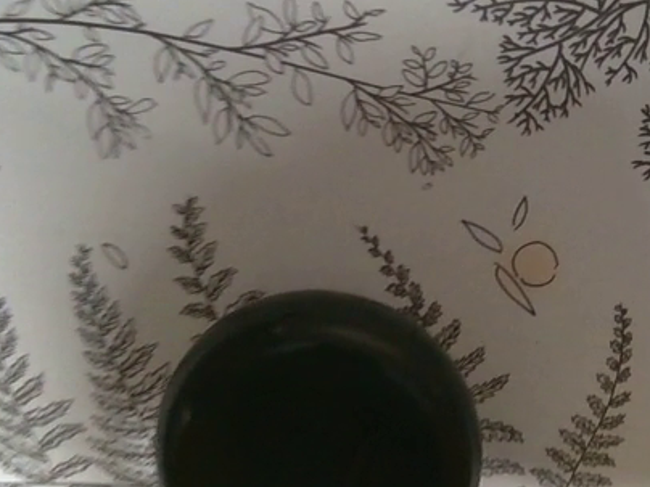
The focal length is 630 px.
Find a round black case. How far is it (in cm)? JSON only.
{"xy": [319, 441], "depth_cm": 8.9}
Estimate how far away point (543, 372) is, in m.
0.104
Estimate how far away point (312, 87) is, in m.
0.096
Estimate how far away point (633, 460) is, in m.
0.107
